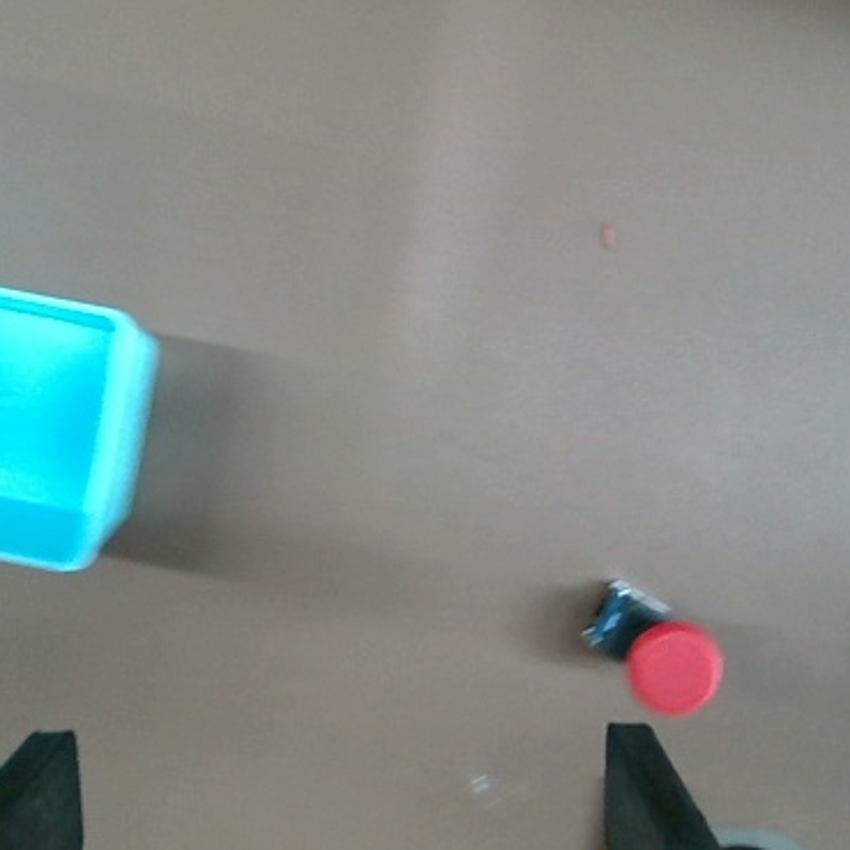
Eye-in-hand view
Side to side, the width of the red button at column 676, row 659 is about 0.04 m.
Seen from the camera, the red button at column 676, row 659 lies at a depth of 0.36 m.
